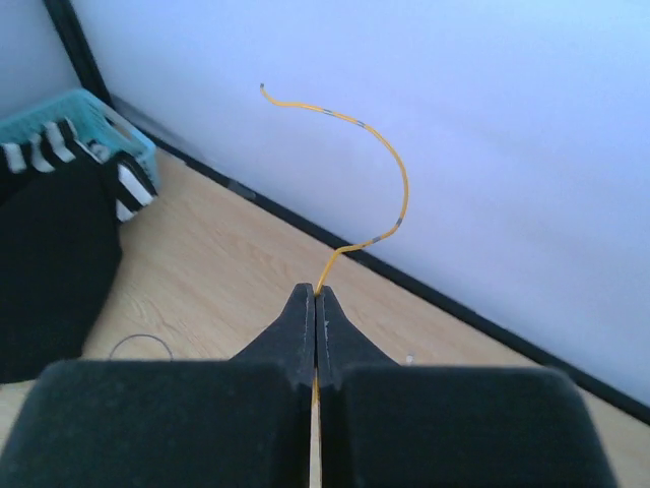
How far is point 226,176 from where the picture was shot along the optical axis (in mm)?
722

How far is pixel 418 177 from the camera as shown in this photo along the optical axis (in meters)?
0.48

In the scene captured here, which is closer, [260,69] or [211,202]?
[260,69]

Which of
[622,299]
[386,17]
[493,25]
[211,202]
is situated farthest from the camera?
[211,202]

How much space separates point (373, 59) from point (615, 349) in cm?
48.3

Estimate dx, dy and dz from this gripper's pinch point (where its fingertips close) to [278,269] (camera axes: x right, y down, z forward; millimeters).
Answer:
(-45, 26, 452)

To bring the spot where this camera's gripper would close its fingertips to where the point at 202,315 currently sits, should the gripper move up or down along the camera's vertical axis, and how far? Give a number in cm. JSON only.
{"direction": "down", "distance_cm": 8.7}

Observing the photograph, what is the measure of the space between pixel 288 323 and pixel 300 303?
1.7 centimetres

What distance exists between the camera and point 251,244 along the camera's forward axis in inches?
24.49

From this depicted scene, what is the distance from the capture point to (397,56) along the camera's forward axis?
1.277ft

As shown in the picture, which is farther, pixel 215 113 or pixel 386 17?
pixel 215 113

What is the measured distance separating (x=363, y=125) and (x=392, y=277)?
10.03 inches

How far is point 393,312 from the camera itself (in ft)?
1.88

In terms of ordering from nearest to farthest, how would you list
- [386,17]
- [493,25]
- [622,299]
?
1. [493,25]
2. [386,17]
3. [622,299]

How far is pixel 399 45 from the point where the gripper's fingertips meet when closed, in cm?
32.4

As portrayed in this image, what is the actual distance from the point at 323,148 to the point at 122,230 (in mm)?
339

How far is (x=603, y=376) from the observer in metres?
0.55

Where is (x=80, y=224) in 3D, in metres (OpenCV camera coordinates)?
(-0.304, -0.021, 0.523)

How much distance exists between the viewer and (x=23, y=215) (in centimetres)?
49.3

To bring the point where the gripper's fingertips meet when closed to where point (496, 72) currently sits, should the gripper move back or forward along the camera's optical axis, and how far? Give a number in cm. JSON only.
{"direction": "forward", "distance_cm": 19.9}

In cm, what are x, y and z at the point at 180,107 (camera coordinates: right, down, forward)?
(-21.7, -22.0, 65.6)

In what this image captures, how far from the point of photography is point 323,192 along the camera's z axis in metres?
0.61

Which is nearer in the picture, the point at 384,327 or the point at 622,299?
the point at 622,299

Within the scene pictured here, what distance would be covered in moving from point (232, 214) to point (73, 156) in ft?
0.98

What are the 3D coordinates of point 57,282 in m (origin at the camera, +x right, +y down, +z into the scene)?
(-0.321, 0.053, 0.502)

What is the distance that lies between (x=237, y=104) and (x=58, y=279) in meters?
0.33

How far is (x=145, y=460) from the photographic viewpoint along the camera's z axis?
0.090ft
